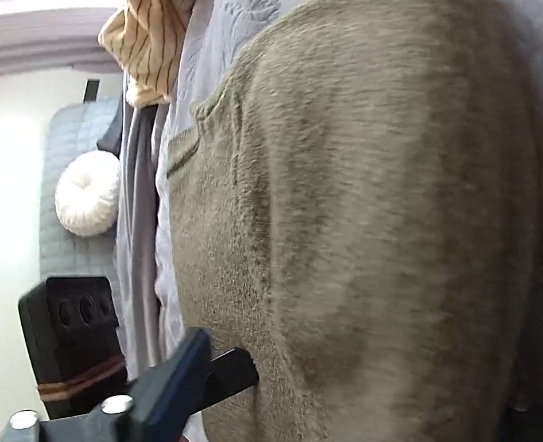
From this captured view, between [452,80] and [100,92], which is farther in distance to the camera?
[100,92]

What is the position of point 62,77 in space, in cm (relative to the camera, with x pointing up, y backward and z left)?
(89.8, -179.5, 132.9)

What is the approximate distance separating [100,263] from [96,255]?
41mm

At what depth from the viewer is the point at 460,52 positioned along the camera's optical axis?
0.194 feet

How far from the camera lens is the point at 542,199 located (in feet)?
0.192

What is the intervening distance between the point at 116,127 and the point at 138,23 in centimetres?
131.9

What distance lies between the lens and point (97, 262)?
141.9cm

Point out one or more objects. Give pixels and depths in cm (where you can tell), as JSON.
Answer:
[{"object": "round white cushion", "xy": [86, 195], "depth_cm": 138.0}, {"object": "sweater", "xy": [383, 195]}]

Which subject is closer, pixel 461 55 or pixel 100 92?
pixel 461 55

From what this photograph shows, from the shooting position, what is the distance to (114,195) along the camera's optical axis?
4.468ft

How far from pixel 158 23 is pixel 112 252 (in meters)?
1.274

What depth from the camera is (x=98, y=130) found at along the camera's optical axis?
1588 mm

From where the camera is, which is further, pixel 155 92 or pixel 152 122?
pixel 152 122

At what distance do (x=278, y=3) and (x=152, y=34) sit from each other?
0.274 meters

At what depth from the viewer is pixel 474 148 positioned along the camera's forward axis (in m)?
0.058

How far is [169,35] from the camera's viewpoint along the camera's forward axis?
0.369 m

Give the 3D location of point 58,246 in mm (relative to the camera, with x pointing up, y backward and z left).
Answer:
(-100, -1404, 980)

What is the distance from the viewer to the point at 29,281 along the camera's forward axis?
1.459m
